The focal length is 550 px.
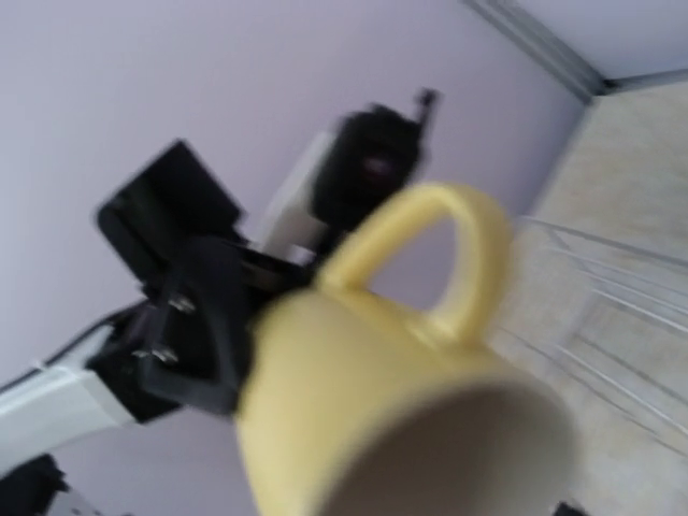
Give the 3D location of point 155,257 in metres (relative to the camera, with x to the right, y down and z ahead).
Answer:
(-0.106, -0.001, 0.307)

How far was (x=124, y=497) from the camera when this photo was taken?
0.678 meters

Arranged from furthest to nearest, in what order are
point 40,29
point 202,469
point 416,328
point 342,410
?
1. point 202,469
2. point 40,29
3. point 416,328
4. point 342,410

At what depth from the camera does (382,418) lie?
105 millimetres

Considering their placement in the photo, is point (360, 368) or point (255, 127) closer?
point (360, 368)

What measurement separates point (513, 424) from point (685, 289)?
0.357 metres

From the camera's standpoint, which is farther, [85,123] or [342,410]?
[85,123]

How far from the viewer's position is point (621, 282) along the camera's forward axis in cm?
47.8

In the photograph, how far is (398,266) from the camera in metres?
0.712

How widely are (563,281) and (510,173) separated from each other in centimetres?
22.2

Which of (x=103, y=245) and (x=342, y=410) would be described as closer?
(x=342, y=410)

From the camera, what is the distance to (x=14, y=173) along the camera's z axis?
1.970ft

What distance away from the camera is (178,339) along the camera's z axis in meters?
0.212

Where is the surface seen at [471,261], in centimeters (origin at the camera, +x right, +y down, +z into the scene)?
(3.0, 0.1, 12.1)

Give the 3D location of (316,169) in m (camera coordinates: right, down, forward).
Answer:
(-0.010, -0.040, 0.241)

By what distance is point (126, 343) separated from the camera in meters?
0.321

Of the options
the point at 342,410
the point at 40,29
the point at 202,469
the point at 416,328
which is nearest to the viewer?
the point at 342,410

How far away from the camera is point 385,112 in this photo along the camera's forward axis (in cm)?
22.2

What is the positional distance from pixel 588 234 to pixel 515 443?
0.455 metres

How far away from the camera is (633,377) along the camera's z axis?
0.407m

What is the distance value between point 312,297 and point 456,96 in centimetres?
59.3

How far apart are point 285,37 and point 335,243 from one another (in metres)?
0.454

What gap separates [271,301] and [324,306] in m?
0.098
